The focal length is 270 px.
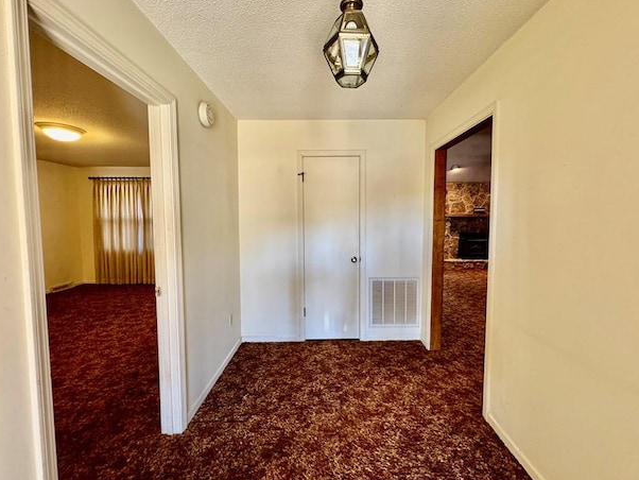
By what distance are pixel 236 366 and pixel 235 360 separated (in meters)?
0.12

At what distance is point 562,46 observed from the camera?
3.76 ft

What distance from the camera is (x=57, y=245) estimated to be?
5032 mm

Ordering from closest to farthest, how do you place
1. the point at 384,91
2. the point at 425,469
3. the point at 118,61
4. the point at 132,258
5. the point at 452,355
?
the point at 118,61
the point at 425,469
the point at 384,91
the point at 452,355
the point at 132,258

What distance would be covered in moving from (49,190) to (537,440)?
7020 millimetres

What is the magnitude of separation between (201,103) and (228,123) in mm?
613

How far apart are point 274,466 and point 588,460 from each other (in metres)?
1.42

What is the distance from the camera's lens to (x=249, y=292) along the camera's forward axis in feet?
9.77

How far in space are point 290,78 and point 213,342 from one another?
2.10 m

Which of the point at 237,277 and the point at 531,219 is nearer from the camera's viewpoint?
the point at 531,219

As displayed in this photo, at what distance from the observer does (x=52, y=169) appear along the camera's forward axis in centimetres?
493

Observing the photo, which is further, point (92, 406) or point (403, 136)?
point (403, 136)

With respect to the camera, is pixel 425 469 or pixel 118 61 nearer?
pixel 118 61

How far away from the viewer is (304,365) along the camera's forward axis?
2.51 meters

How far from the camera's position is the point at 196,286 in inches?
76.3

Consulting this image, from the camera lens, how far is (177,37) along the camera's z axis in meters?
1.51

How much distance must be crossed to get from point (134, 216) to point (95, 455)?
463cm

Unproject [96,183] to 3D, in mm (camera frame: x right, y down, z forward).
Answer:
(-4204, -1078, 5270)

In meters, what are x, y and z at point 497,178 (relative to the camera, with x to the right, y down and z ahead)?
(1.07, -0.37, 1.62)

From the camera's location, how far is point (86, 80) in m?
2.06

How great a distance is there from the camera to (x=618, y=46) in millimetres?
923

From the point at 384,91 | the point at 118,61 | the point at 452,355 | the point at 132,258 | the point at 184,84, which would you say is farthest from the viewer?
the point at 132,258

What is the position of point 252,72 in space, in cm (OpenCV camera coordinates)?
(-46, -115, 187)
